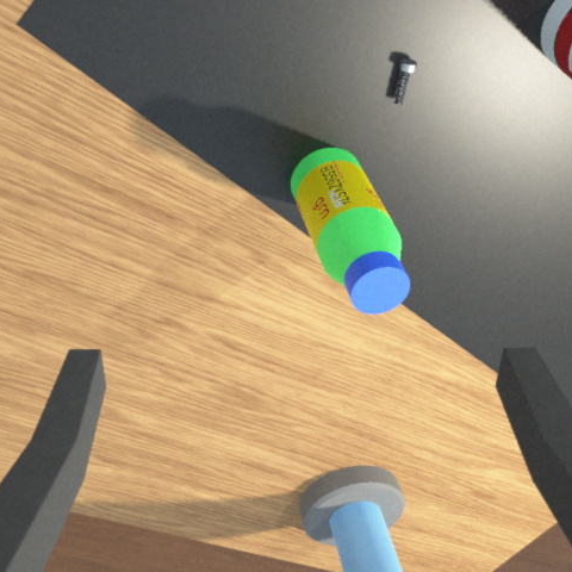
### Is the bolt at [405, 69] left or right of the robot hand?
Right

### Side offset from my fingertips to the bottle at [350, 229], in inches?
Right by 1.6 in

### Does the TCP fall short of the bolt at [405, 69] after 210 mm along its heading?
Yes

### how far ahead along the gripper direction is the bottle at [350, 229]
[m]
0.202 m

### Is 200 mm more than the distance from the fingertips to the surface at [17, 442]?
No

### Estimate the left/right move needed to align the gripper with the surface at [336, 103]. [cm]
Right by 3.6 cm

